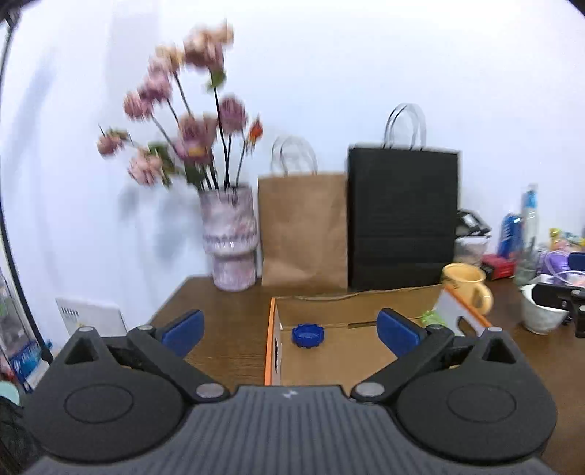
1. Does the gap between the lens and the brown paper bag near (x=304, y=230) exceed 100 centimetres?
No
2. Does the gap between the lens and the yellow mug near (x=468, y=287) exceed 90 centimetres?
No
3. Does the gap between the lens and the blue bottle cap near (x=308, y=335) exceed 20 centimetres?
Yes
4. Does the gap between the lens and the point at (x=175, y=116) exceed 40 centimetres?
Yes
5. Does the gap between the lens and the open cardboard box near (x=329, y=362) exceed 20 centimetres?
Yes
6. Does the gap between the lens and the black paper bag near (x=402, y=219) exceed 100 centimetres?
No
